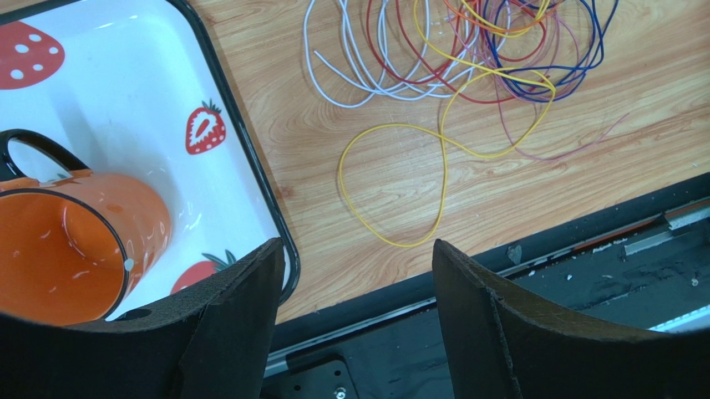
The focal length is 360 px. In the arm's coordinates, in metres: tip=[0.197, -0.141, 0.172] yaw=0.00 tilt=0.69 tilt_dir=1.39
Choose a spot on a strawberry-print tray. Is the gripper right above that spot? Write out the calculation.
Strawberry-print tray: at (114, 86)
Going straight down, the gripper lands at: (330, 187)
Offset right in the picture ≈ -0.160 m
Offset up in the picture ≈ 0.078 m
Picture right, in the arm's axes = (cos(yaw), sin(yaw)) = (cos(0.00), sin(0.00)) = (1.000, 0.000)
Picture up, in the arm's axes = (-sin(yaw), cos(yaw)) = (0.000, 1.000)
Move = offset right × picture right + offset up × picture up = -0.160 × (1.000, 0.000) + 0.078 × (0.000, 1.000) = (-0.160, 0.078) m
New position = tip + move = (0.197, -0.141) + (-0.160, 0.078) = (0.037, -0.063) m
Distance to move = √((-0.160)² + 0.078²) = 0.178 m
Lined up (within 0.02 m)? 0.178 ≥ 0.02, so no
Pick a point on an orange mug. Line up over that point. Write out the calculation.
Orange mug: at (85, 222)
Going straight down, the gripper lands at: (330, 187)
Offset right in the picture ≈ -0.190 m
Offset up in the picture ≈ -0.023 m
Picture right, in the arm's axes = (cos(yaw), sin(yaw)) = (cos(0.00), sin(0.00)) = (1.000, 0.000)
Picture up, in the arm's axes = (-sin(yaw), cos(yaw)) = (0.000, 1.000)
Move = offset right × picture right + offset up × picture up = -0.190 × (1.000, 0.000) + (-0.023) × (0.000, 1.000) = (-0.190, -0.023) m
New position = tip + move = (0.197, -0.141) + (-0.190, -0.023) = (0.007, -0.164) m
Distance to move = √((-0.190)² + (-0.023)²) = 0.191 m
Lined up before moving (within 0.02 m)? 0.191 ≥ 0.02, so no
